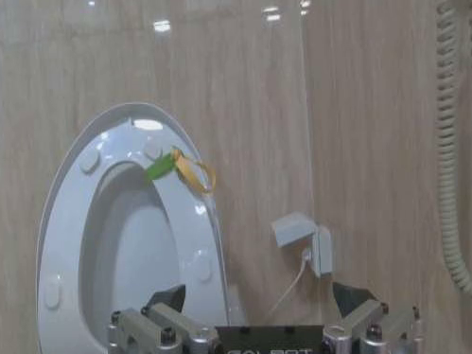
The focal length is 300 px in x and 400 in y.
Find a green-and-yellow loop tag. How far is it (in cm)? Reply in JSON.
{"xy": [175, 161], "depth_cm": 61.2}
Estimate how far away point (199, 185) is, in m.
0.604
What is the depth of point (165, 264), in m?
0.693
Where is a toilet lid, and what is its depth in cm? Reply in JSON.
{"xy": [125, 237], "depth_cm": 69.8}
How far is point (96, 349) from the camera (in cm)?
60.8
